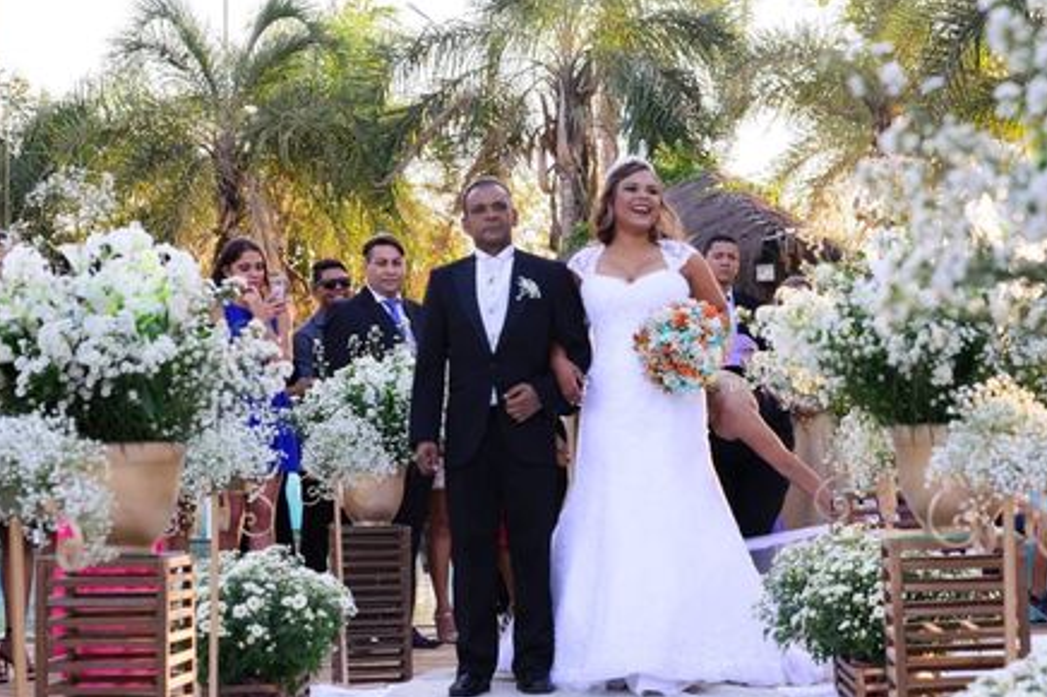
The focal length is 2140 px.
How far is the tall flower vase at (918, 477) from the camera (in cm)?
627.3
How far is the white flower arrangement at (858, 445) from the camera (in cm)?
668.0
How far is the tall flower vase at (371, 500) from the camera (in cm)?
1056.2
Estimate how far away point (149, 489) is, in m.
6.020
